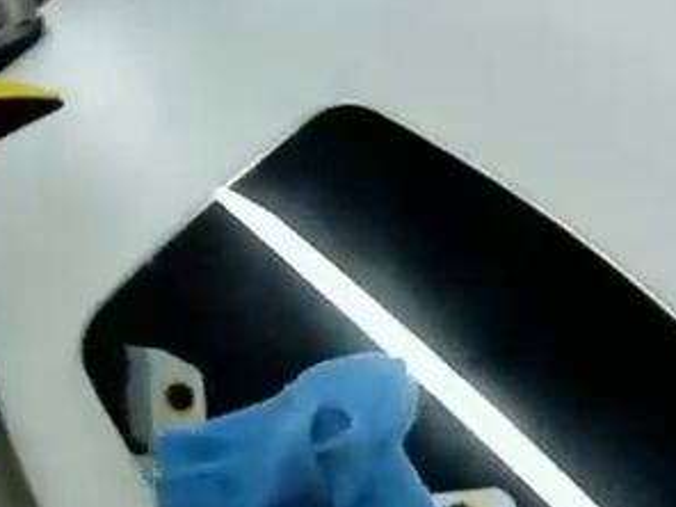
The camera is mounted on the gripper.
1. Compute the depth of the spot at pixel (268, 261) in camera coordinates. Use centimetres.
18 cm
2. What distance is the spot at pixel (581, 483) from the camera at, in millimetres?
114 mm
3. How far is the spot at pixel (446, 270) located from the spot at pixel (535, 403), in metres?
0.05 m
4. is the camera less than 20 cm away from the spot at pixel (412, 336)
Yes
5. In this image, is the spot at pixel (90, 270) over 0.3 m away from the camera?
No
